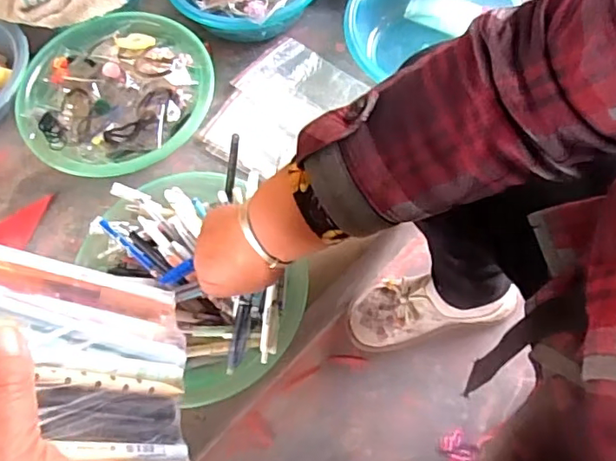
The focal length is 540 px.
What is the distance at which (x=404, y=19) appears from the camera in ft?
2.477

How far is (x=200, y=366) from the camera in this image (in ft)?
1.803

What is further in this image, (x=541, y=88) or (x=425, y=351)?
(x=425, y=351)

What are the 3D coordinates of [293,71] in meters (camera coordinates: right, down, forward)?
(-0.020, -0.224, 0.731)

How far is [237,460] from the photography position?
73.1cm

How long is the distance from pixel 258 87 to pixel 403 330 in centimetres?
37.7

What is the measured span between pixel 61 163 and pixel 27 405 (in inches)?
17.83

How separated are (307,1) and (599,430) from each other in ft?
2.032

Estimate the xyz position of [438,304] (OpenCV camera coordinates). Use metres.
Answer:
(0.170, 0.093, 0.723)

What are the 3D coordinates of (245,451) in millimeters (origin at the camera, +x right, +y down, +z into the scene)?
(-81, 282, 736)

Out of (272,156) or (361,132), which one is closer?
(361,132)

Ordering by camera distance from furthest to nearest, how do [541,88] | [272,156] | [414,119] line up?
1. [272,156]
2. [414,119]
3. [541,88]

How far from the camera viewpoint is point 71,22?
26.93 inches

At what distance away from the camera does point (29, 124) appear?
2.053ft

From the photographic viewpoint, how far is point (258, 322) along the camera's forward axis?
55.1cm

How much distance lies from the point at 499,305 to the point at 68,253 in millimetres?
545

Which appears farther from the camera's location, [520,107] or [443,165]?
[443,165]

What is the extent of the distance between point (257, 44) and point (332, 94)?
136mm

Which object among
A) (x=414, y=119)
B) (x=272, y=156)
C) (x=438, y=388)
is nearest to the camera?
(x=414, y=119)

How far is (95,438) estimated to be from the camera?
268mm

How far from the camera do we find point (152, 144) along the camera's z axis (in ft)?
2.126

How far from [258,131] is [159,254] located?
219 mm

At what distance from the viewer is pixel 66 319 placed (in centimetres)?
26.7
